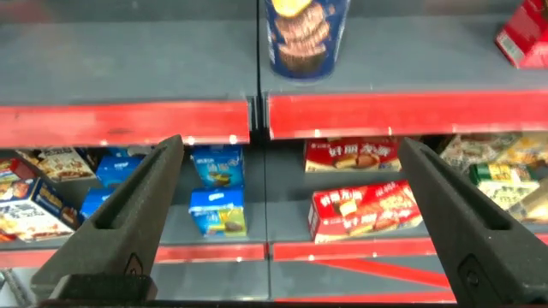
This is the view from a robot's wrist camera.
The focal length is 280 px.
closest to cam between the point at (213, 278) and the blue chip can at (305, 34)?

the blue chip can at (305, 34)

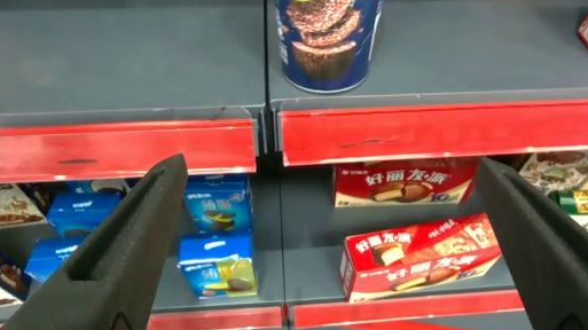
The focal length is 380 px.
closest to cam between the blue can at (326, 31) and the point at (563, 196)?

the blue can at (326, 31)

